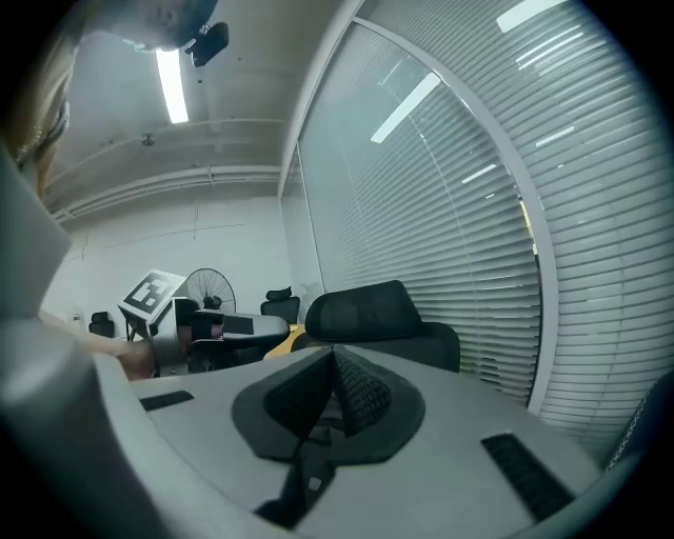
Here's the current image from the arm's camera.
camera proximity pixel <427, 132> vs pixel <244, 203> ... pixel <427, 132>
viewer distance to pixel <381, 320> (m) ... 0.44
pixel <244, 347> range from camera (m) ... 0.14
